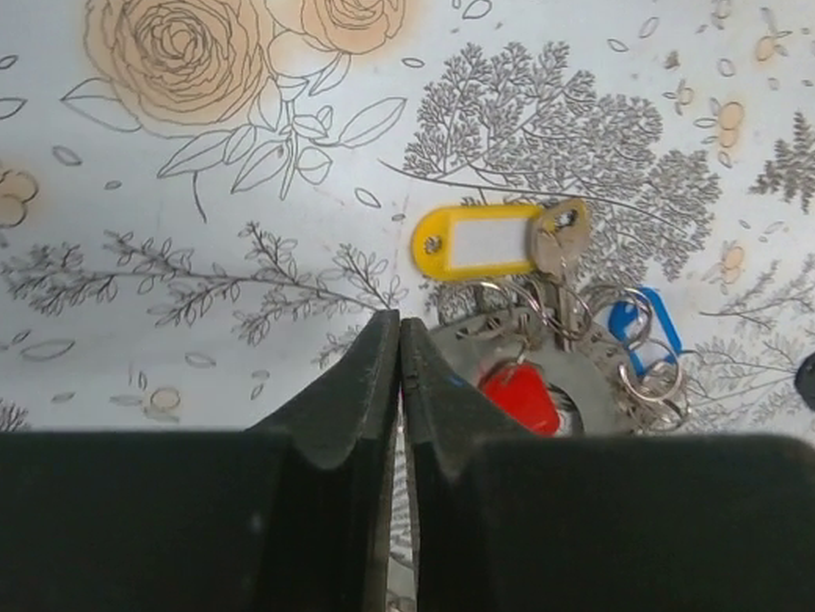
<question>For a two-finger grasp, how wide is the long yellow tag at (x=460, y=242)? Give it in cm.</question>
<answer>2.3 cm</answer>
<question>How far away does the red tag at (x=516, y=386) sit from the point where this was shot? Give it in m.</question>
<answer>0.208 m</answer>
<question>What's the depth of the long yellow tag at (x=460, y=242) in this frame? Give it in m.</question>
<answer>0.184 m</answer>
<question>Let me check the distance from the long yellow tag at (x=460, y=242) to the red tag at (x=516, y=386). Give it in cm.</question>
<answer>5.8 cm</answer>
